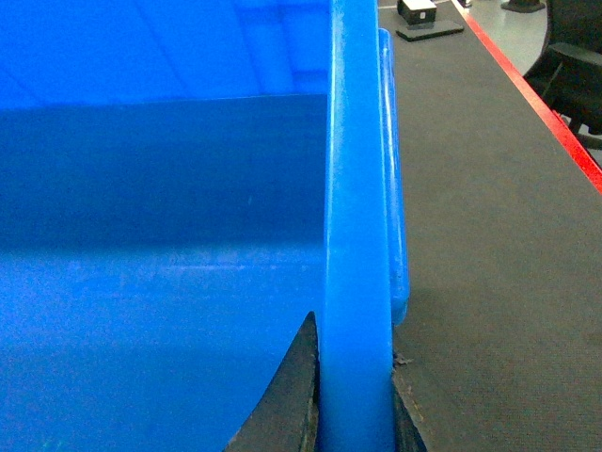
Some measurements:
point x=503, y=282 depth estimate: 16.5 in.
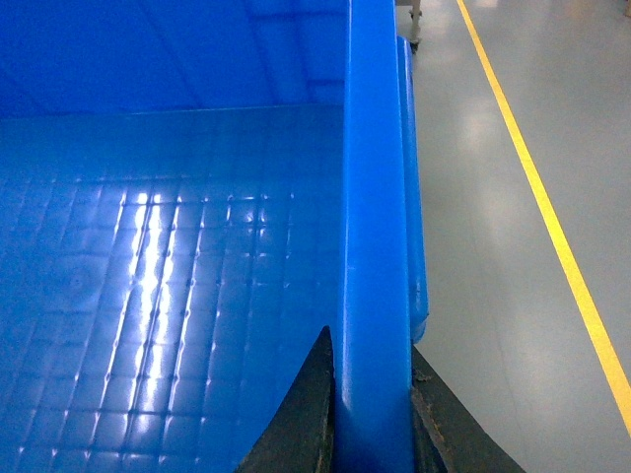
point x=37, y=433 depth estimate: 9.5 in.
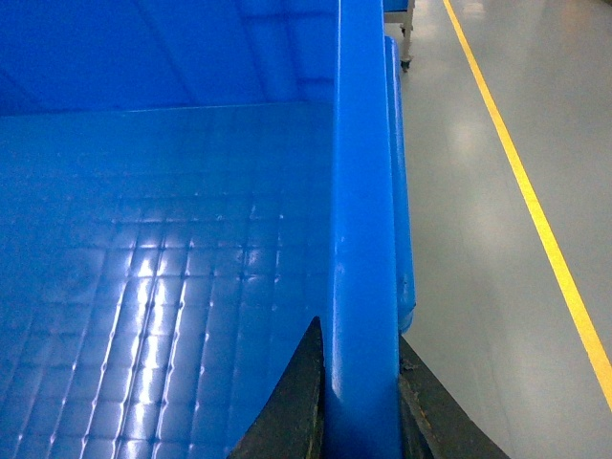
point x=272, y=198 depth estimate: 11.3 in.
